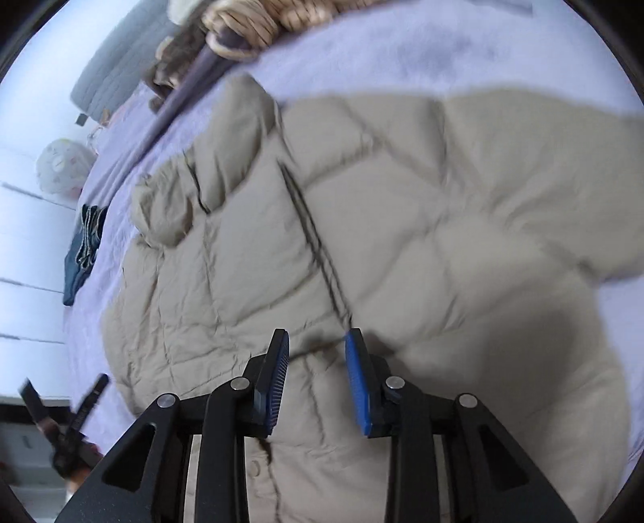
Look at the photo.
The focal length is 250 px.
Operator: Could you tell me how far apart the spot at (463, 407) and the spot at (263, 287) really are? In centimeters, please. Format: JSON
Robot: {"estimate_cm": 14.8}
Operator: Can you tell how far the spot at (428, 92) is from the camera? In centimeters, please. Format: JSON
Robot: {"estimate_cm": 17.2}
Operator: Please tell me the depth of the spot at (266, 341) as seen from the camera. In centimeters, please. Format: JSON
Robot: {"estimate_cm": 17.2}
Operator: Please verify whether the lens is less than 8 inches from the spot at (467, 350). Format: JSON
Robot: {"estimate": true}
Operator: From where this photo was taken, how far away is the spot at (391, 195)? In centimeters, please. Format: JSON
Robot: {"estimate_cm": 14.5}
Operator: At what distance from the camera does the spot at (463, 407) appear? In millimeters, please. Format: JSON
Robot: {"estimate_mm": 61}
